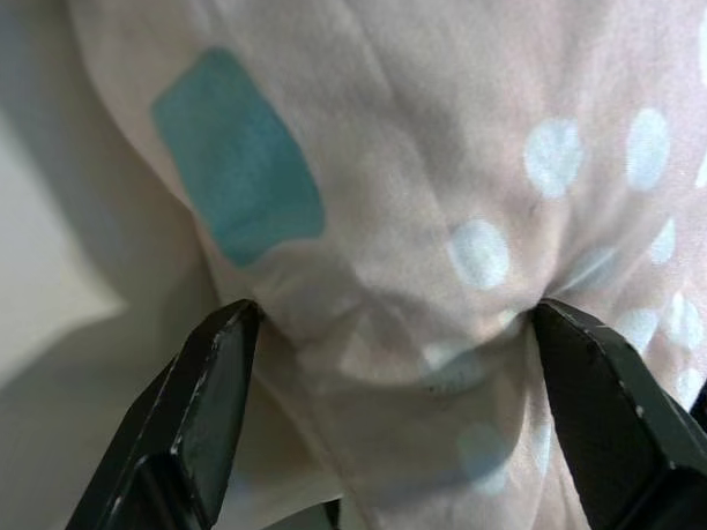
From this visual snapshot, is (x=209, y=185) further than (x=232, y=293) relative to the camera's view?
No

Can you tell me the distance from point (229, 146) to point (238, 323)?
33 millimetres

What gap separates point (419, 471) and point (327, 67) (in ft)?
0.261

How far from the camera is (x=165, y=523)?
69mm

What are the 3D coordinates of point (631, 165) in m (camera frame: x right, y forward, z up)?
(0.055, 0.091, 0.020)

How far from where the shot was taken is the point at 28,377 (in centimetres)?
9.9

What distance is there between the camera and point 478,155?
76mm

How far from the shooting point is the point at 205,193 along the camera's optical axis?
0.082 meters

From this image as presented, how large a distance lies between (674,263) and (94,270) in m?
0.140

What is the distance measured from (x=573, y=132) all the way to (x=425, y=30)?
0.035 m

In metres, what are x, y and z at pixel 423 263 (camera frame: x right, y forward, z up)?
(0.012, 0.081, 0.000)

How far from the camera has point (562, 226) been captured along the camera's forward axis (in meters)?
0.092

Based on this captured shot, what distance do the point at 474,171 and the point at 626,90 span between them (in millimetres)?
35

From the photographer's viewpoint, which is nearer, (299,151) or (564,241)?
(299,151)

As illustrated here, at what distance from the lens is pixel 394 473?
9.8cm

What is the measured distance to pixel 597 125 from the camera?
85mm

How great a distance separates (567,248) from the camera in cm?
9.7

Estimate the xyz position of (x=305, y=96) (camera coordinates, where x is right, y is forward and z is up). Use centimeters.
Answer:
(-0.7, 6.9, 2.5)

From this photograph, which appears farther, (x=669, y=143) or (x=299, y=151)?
(x=669, y=143)

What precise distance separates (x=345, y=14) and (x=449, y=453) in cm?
8.3

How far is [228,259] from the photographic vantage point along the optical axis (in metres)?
0.093
